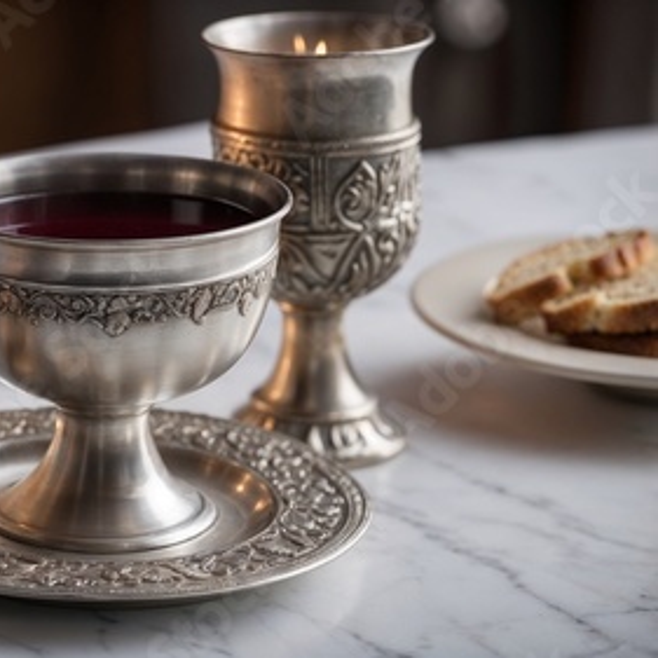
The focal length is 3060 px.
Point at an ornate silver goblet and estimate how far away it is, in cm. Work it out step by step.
Location: (340, 200)
Endpoints: (317, 17), (336, 457)
Apparent span = √((336 - 317)² + (457 - 17)²) = 440 px
Actual span ≈ 17.7 cm
Depth = focal length · actual span / apparent span = 3060 · 17.7 / 440 = 123.1 cm
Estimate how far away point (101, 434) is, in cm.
114.9
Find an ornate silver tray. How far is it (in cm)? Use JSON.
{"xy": [202, 453], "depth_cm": 122.7}
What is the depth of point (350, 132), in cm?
121.6
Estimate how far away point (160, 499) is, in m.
1.155
